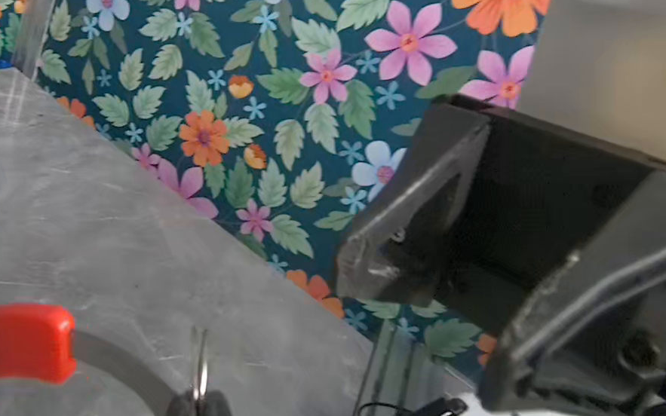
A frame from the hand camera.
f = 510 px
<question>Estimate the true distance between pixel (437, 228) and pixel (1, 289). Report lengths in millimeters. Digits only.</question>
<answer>450</answer>
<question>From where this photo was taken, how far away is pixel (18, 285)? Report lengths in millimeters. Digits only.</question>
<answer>466</answer>
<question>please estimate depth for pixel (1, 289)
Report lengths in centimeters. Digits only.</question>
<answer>45</answer>
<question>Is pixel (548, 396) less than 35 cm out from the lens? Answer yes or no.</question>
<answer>yes</answer>
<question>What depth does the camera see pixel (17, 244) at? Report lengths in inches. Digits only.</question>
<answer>20</answer>
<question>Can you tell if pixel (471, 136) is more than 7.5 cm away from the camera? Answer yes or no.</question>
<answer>yes</answer>
